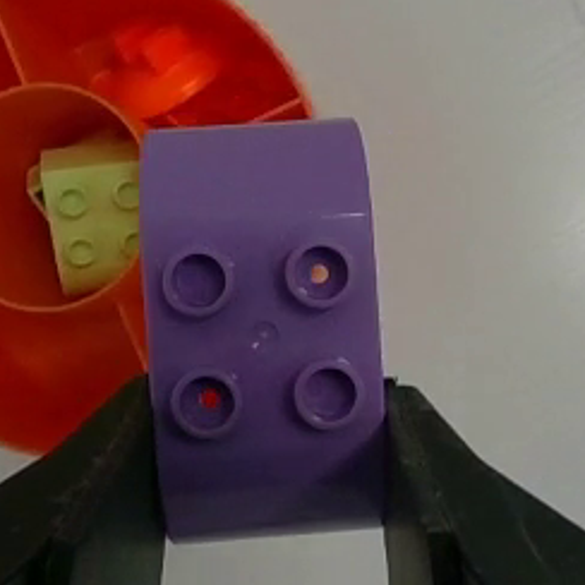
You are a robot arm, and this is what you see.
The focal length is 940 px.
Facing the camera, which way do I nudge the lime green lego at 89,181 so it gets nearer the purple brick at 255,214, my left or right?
left
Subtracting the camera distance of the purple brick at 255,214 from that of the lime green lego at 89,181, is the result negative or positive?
positive
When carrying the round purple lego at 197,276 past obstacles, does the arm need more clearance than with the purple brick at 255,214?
no
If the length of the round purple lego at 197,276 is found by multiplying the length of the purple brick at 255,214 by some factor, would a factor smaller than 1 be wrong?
no
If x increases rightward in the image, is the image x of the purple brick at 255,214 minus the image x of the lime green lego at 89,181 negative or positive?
positive
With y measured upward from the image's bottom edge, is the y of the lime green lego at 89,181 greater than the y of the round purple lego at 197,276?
yes
